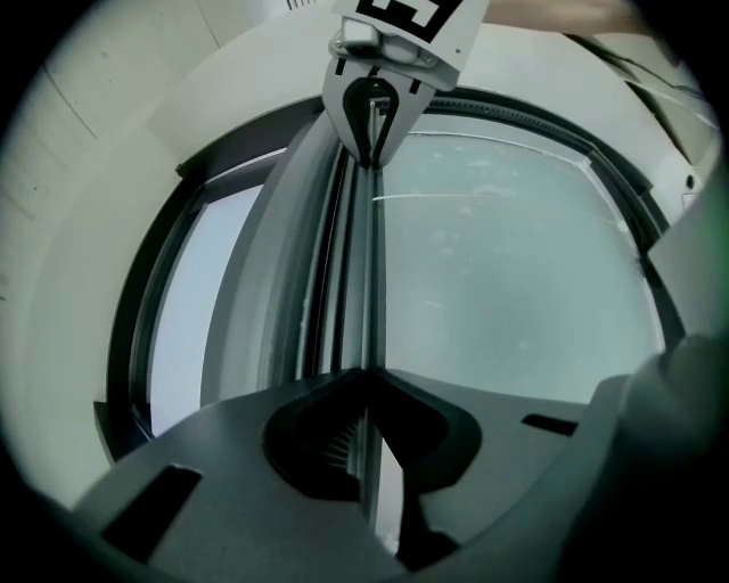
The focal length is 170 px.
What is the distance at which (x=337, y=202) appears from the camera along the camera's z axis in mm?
151

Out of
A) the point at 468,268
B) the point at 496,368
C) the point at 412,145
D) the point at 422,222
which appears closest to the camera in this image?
the point at 496,368

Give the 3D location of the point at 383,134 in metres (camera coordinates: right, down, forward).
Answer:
(0.019, -0.159, 0.141)

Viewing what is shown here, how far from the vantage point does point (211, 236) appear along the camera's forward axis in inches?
13.91

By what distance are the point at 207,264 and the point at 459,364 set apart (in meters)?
0.511

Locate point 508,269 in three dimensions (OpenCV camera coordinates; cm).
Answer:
(18.6, -2.6, 18.5)

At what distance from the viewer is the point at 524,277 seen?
0.581ft

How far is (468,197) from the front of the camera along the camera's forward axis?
9.17 inches

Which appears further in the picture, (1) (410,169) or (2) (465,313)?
(1) (410,169)

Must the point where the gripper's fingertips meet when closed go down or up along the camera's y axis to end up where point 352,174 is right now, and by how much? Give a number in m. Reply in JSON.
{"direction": "up", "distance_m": 0.176}

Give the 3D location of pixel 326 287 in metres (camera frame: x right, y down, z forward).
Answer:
(-0.030, -0.001, 0.128)

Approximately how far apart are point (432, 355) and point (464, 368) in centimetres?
3.8

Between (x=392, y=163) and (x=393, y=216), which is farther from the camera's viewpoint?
(x=392, y=163)

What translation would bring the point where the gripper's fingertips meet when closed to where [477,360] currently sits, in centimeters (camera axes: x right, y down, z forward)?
(11.4, 2.4, 4.9)

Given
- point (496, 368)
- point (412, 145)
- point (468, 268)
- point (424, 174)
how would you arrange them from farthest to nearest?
point (412, 145), point (424, 174), point (468, 268), point (496, 368)

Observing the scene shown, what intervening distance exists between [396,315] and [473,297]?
92 millimetres

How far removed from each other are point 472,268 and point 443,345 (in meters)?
0.102

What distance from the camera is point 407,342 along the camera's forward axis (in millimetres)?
178

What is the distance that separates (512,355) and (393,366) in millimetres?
135

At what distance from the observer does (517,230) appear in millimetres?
201

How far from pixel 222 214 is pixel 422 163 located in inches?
20.49

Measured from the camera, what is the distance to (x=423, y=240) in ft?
0.704

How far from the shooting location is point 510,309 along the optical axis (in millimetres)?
167

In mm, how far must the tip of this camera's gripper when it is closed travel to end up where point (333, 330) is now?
40

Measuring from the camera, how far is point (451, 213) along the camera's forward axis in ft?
0.738

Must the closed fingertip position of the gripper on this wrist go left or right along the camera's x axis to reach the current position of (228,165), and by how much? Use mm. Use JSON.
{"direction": "left", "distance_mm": 516}

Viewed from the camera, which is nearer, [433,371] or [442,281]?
[433,371]
